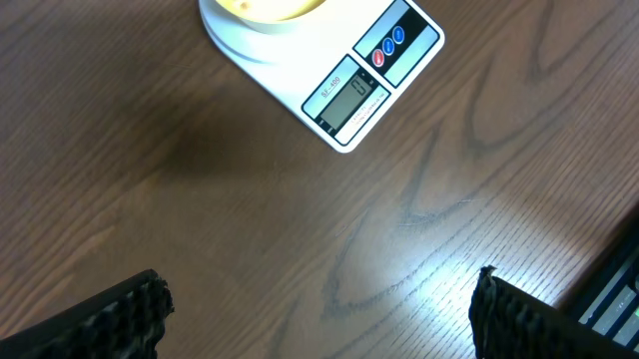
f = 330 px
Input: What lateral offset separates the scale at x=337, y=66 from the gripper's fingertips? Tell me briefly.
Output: Roughly 1.4 centimeters to the right.
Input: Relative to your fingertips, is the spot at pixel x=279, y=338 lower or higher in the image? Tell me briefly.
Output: The spot at pixel x=279, y=338 is lower in the image.
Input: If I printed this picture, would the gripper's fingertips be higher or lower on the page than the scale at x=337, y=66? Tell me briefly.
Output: In the picture, the gripper's fingertips appear lower than the scale at x=337, y=66.
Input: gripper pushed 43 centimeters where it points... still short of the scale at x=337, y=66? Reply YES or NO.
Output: NO
